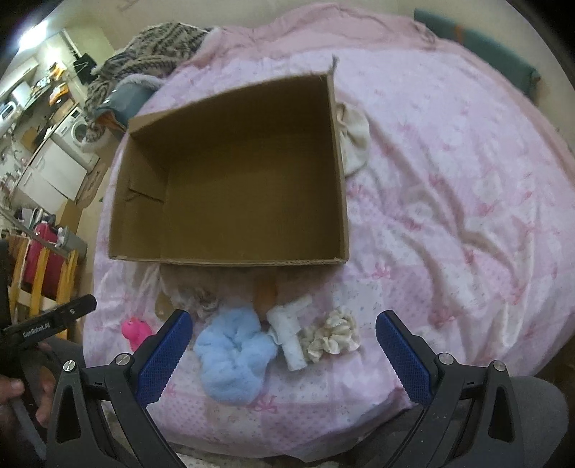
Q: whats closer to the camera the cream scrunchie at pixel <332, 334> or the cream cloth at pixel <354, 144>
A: The cream scrunchie.
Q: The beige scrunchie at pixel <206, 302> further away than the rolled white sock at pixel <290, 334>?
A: Yes.
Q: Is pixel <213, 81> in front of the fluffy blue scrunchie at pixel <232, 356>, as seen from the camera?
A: No.
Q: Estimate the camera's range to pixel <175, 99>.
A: Approx. 0.486 metres.
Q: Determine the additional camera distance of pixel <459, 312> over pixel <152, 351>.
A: Approx. 0.093 metres.
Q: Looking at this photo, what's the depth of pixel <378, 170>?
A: Approx. 0.288 metres.
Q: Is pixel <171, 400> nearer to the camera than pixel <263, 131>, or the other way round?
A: Pixel <171, 400>.
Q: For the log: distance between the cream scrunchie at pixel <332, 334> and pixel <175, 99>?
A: Approx. 0.707 metres.
